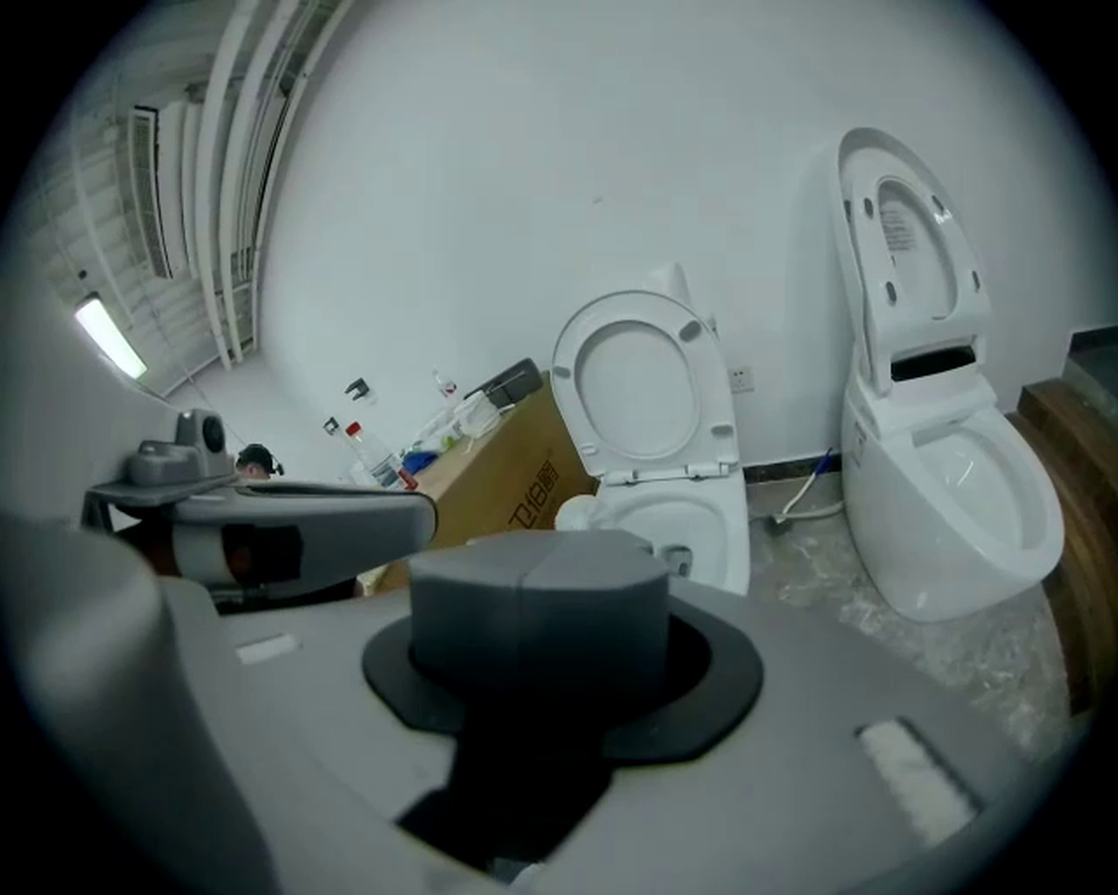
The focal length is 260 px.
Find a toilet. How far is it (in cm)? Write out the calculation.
Location: (673, 509)
Edges: (575, 444), (735, 440)
Apparent size = √((735 - 575)² + (444 - 440)²) = 160 px
Actual size ≈ 35.1 cm
Depth = focal length × actual size / apparent size = 260 × 35.1 / 160 = 57.0 cm
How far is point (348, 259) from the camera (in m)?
0.889
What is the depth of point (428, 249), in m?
0.753
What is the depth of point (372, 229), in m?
0.758
